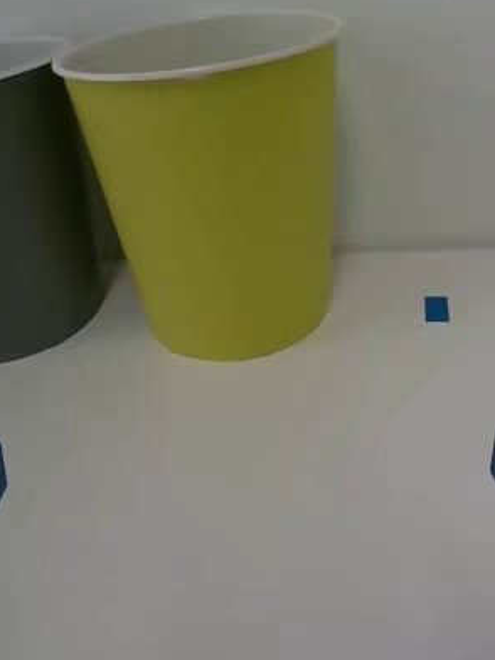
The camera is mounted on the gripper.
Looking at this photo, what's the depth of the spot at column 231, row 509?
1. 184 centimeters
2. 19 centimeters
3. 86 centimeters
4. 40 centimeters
4
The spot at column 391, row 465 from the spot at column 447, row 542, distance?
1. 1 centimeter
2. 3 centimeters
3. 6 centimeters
3
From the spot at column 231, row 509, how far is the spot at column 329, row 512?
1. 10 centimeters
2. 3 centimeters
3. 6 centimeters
3
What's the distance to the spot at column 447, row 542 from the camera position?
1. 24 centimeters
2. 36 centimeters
2
